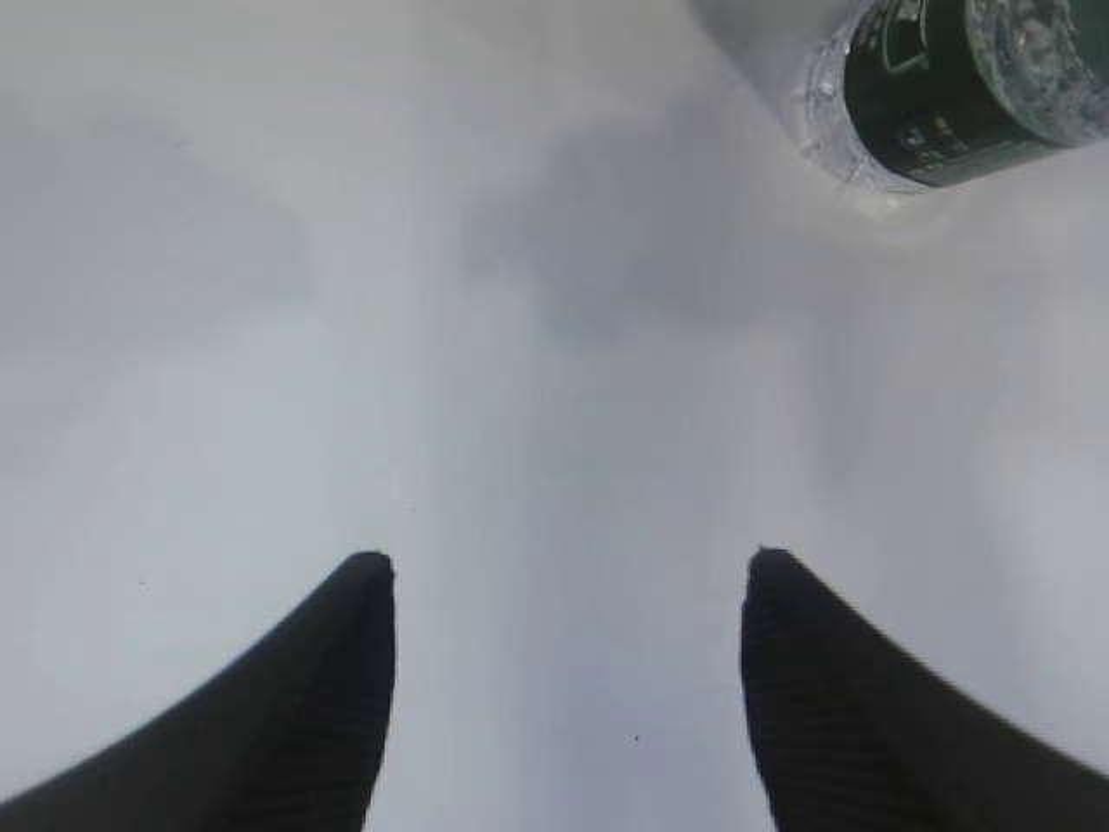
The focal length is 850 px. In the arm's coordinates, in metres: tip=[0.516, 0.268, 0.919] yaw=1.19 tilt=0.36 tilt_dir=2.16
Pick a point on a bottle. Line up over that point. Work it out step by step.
Bottle: at (929, 94)
Spot straight below the gripper: (472, 464)
Gap right in the picture ~ 0.100 m
Gap up in the picture ~ 0.095 m
Picture right, in the arm's axes = (cos(yaw), sin(yaw)) = (cos(1.19), sin(1.19)) = (0.372, 0.928)
Picture up, in the arm's axes = (-sin(yaw), cos(yaw)) = (-0.928, 0.372)
Move = gap right * picture right + gap up * picture up = 0.100 * (0.372, 0.928) + 0.095 * (-0.928, 0.372) = (-0.051, 0.128) m
Target = tip + move = (0.516, 0.268) + (-0.051, 0.128) = (0.465, 0.396) m
Length of the move = sqrt((-0.051)**2 + 0.128**2) = 0.138 m
Already lined up (within 0.02 m)? 0.138 >= 0.02, so no
